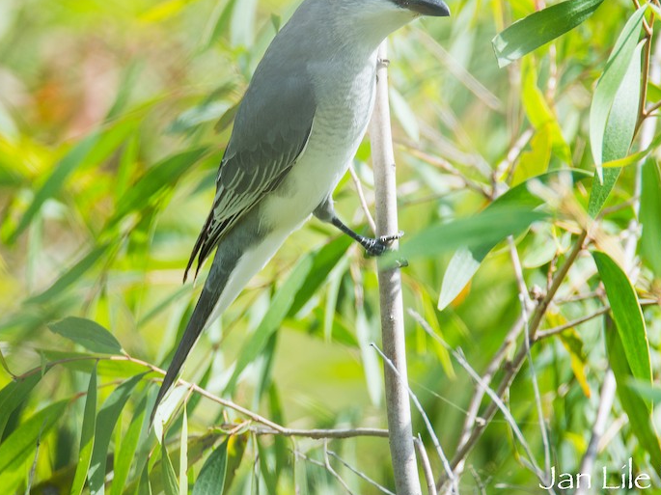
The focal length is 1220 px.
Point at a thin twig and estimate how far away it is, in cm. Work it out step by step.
Pixel: (286, 430)
Opposite edges: (178, 381), (386, 437)
Span in the image = √((386 − 178)² + (437 − 381)²) = 215 px
True span ≈ 9.7 cm
Distance from the camera = focal length × true span / span in the image = 1220 × 9.7 / 215 = 55.0 cm
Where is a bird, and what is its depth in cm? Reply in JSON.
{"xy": [297, 133], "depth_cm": 63.1}
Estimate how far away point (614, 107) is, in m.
0.496
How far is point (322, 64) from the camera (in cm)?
62.6
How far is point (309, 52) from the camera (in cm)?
63.0
